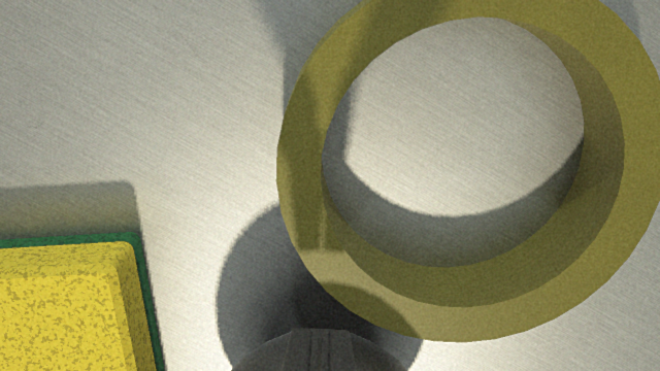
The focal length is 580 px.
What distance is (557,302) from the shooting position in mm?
158

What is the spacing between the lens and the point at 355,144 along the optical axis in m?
0.17

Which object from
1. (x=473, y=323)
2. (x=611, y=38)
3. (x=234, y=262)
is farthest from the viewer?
(x=234, y=262)

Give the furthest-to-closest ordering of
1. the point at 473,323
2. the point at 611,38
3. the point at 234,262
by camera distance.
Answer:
1. the point at 234,262
2. the point at 473,323
3. the point at 611,38

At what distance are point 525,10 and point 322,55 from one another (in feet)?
0.16

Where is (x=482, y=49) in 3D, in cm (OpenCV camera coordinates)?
(4.2, -3.7, 16.0)

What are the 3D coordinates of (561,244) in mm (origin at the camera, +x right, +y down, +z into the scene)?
(65, 17, 163)

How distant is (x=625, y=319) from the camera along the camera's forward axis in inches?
7.38

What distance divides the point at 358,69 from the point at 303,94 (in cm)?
1.4

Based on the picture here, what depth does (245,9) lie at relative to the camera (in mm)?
156

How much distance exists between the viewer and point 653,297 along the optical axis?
18.5 cm

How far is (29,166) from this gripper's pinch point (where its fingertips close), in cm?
10.5

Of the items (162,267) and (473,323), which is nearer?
(473,323)

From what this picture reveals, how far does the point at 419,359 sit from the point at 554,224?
0.06 meters

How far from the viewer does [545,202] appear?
0.572 ft

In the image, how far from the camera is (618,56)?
137 mm

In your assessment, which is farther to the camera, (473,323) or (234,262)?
(234,262)

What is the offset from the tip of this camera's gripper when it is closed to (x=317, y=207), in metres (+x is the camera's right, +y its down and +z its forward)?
(-0.001, -0.034, 0.021)

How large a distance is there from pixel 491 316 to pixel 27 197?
0.14m

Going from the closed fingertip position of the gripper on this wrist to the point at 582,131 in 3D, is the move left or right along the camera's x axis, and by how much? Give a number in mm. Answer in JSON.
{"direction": "right", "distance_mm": 75}

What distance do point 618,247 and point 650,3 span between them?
0.217 ft

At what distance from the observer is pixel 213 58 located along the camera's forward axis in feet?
0.53

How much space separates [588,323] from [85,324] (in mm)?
153

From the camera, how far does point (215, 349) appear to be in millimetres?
190

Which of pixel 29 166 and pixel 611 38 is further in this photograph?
pixel 29 166

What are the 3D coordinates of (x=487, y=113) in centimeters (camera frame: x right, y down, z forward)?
(4.5, -2.0, 16.5)
